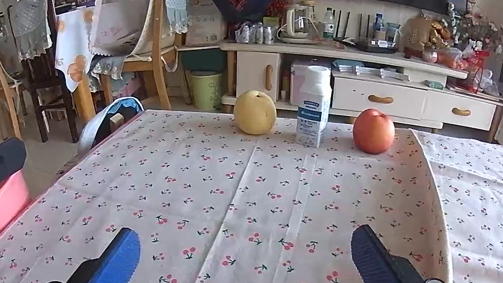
Is a rightward sweep from the image centre the one that risks meeting the red apple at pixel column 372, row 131?
a. no
b. yes
b

To fix the centring error on the red apple, should the camera be rotated left or right?
a. right
b. left
a

